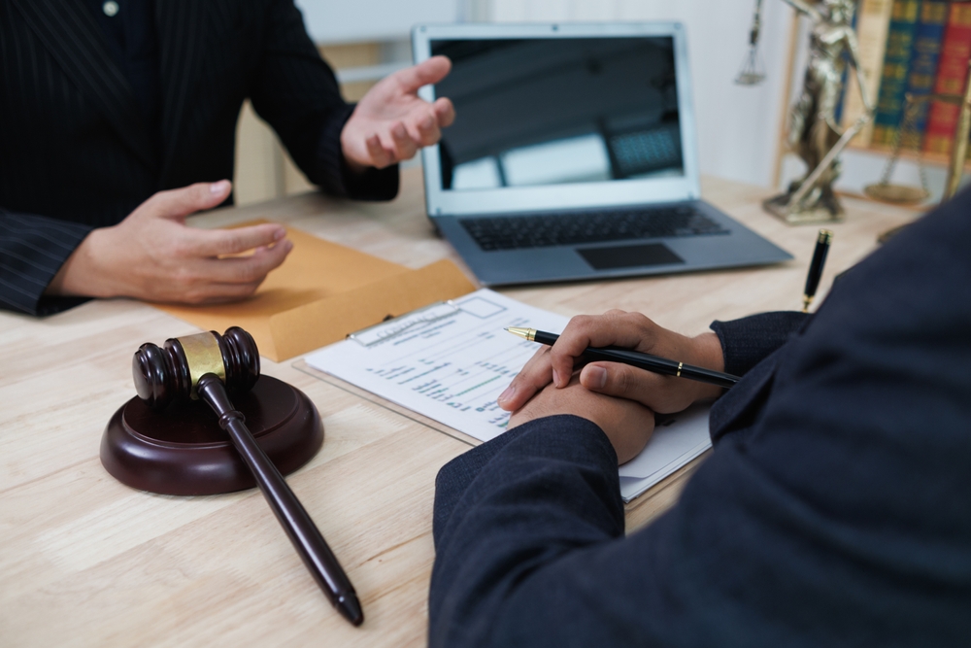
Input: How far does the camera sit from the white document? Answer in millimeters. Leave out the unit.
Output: 804
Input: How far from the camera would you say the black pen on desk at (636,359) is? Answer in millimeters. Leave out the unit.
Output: 727
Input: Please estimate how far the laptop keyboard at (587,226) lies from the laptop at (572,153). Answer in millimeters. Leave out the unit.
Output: 100
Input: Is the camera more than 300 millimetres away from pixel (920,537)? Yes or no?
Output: yes
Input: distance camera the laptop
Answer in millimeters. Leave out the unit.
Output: 1144
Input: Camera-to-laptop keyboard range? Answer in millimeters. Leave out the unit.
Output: 1076
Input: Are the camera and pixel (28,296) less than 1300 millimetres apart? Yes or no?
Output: yes
